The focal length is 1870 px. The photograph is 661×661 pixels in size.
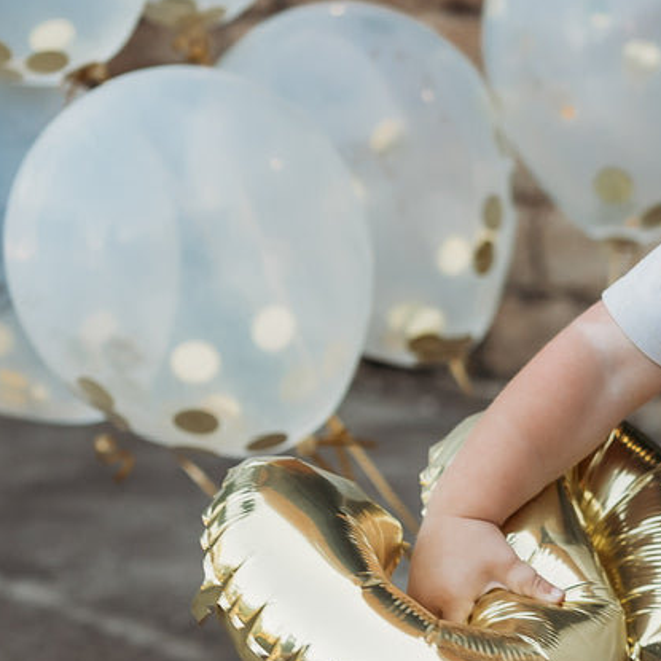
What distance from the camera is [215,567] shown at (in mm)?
1271

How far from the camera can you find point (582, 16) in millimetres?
1882

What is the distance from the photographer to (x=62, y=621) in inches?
131

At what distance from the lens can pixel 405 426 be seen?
188 inches

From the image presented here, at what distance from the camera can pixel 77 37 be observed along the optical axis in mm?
1801

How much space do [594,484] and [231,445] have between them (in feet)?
1.27

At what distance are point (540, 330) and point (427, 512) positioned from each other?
11.1 ft

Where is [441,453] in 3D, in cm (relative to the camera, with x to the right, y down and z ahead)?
(9, 10, 148)

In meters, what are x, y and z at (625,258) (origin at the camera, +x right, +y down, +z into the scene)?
(0.33, -0.08, 2.07)

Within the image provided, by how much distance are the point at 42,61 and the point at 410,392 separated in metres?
3.40

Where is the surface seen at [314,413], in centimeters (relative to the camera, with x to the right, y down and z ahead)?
(-1, 8, 172)

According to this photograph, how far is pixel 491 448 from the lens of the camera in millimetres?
1392

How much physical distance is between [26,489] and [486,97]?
8.29ft

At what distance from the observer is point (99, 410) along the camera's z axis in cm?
172

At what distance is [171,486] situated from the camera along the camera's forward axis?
13.9 ft

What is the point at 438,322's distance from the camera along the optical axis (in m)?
1.92
